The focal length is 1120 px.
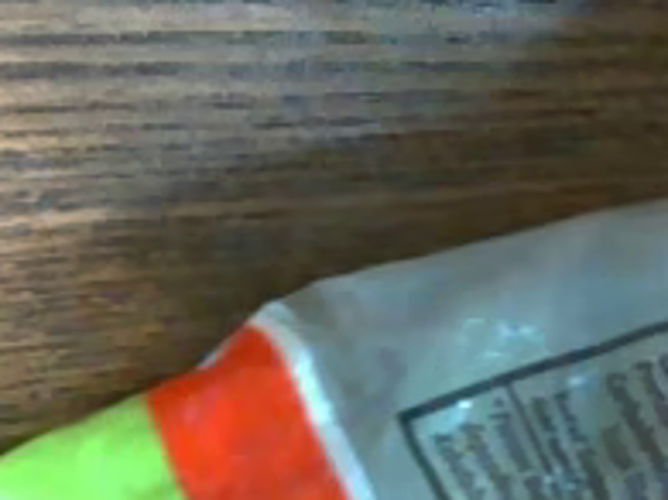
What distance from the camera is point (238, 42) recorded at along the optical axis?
7.6cm

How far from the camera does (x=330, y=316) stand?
0.078 metres

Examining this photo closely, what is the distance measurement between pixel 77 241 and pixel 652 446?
0.144 ft

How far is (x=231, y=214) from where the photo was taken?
7.9cm

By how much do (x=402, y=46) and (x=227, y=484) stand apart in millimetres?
34

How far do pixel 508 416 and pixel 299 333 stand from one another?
0.016 m

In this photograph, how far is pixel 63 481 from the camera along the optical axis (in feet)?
0.233

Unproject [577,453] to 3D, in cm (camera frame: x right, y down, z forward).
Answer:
(1.7, 1.5, 8.0)

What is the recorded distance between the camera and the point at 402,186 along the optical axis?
0.085m

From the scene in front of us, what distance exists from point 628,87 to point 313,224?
0.030 meters

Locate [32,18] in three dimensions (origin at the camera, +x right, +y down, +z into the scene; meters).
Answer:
(-0.019, -0.014, 0.069)

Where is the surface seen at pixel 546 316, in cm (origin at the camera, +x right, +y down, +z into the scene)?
(1.5, 0.5, 8.1)

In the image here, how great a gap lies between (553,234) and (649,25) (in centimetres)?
1.9

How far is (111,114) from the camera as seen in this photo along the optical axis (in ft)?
0.240

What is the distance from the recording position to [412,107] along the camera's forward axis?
84 mm

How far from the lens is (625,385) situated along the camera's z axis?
0.082 meters

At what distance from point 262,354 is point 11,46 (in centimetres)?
2.5

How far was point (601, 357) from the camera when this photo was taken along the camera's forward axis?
8.1cm
